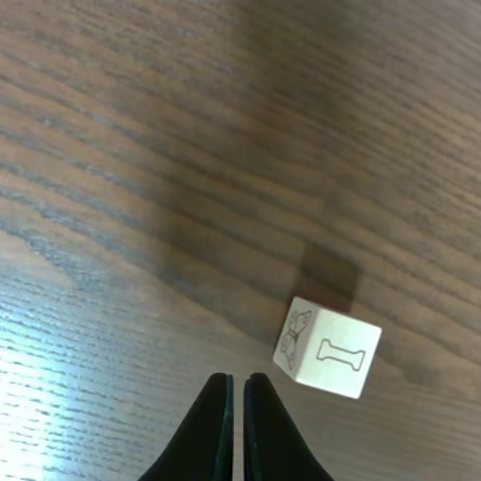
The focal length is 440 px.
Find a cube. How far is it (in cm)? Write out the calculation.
Position in the image: (329, 341)
Endpoints: (282, 334), (370, 364)
Apparent size = √((370 − 282)² + (364 − 334)²) = 93 px
Real size ≈ 3.8 cm
Distance from the camera = focal length × real size / apparent size = 440 × 3.8 / 93 = 18.0 cm
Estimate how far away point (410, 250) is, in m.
0.21
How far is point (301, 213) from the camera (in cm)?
19.6
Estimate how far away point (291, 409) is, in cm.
19.9
